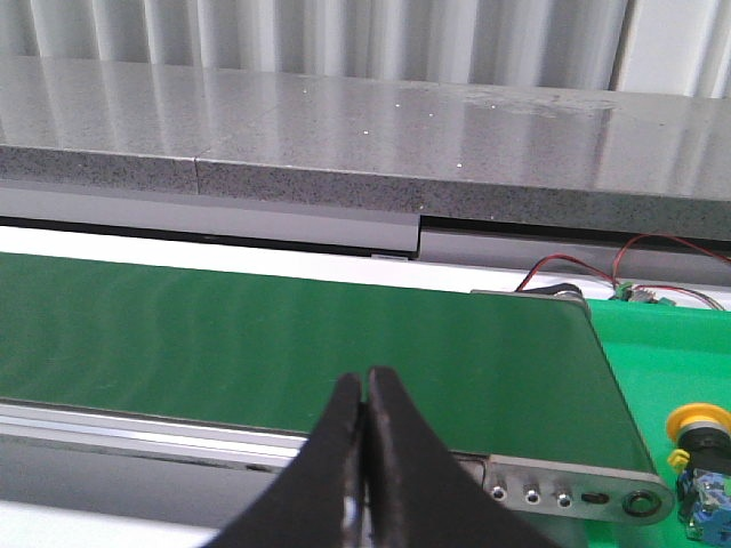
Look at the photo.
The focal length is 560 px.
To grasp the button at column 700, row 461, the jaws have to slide right.
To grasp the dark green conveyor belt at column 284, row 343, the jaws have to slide left.
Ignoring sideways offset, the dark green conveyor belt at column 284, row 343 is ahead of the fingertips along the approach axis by eight inches.
